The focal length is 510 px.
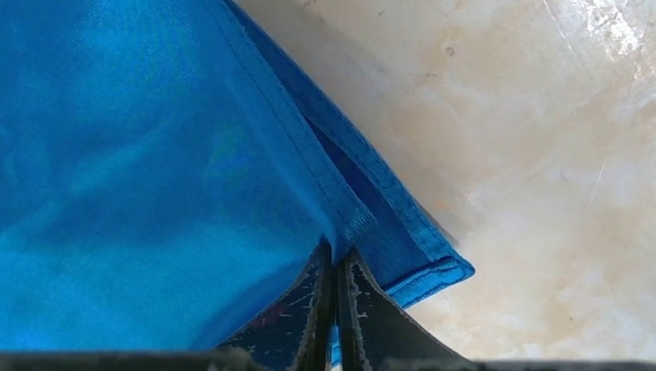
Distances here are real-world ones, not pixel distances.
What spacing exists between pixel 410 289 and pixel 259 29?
0.292ft

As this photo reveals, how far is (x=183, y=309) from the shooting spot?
0.179m

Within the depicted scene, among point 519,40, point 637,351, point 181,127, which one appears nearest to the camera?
point 519,40

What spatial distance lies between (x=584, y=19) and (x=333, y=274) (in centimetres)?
8.7

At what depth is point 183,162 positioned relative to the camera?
15.0cm

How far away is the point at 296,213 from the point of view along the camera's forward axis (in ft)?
0.498

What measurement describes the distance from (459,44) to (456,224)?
2.14 inches

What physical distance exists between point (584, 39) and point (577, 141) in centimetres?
2.8

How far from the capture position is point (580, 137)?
13.4cm

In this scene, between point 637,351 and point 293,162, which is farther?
point 637,351

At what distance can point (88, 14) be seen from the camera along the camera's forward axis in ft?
0.438

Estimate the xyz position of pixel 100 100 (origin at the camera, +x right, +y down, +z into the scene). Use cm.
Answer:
(-6.3, -2.4, 14.4)

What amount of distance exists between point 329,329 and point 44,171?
11.8cm

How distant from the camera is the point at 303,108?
0.449ft

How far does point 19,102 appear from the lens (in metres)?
0.149

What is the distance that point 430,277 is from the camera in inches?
6.16

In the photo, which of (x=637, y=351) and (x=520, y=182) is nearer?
(x=520, y=182)

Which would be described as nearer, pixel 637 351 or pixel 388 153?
pixel 388 153

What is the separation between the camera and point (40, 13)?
13.5 centimetres

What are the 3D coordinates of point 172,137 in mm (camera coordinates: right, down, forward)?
(-44, -14, 147)

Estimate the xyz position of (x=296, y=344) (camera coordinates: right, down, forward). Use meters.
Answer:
(-0.005, 0.024, 0.079)

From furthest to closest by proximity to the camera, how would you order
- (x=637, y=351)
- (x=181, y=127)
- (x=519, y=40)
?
(x=637, y=351), (x=181, y=127), (x=519, y=40)

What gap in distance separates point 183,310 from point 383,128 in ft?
0.317
